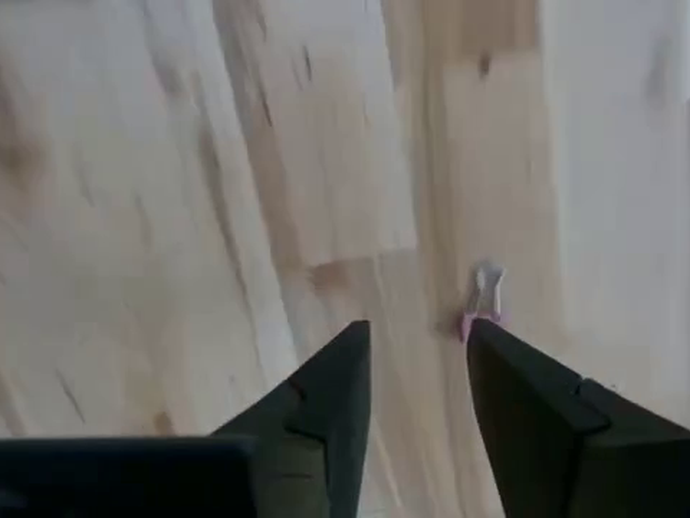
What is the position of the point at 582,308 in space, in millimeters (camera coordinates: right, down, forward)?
(78, 16, 147)

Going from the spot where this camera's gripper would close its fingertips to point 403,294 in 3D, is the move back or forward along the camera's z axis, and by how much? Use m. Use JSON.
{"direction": "forward", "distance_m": 0.037}

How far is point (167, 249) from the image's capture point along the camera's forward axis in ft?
0.460

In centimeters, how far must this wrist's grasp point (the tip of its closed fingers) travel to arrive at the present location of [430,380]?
5.0

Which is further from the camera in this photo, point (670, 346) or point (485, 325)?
point (670, 346)

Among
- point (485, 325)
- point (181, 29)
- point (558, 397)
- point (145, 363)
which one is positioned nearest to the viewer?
point (558, 397)

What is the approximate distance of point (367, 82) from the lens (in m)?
0.129

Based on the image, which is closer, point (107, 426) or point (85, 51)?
point (85, 51)

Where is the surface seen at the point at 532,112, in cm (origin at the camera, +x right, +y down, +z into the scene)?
(5.4, -4.2, 13.1)

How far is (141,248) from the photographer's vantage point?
0.140m

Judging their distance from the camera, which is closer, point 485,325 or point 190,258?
point 485,325

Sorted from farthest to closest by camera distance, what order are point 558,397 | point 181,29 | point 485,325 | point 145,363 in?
point 145,363, point 181,29, point 485,325, point 558,397

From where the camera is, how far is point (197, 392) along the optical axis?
0.152 m

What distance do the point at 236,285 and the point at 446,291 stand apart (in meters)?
0.064

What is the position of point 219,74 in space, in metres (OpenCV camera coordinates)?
(-0.033, -0.049, 0.128)

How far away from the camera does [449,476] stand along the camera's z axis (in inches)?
6.37

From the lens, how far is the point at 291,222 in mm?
138

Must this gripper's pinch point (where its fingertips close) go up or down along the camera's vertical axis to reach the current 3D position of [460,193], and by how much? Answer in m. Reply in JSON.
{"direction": "up", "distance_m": 0.038}

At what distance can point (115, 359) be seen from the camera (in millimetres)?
148

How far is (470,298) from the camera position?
0.145m

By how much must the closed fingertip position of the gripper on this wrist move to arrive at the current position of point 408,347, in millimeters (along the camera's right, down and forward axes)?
(1, 9, 41)

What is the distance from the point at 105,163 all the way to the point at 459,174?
0.325ft

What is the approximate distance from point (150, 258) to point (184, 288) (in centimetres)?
1.3

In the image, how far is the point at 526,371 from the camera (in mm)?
76

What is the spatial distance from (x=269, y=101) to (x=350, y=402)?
9.1cm

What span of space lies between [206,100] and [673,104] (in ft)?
0.443
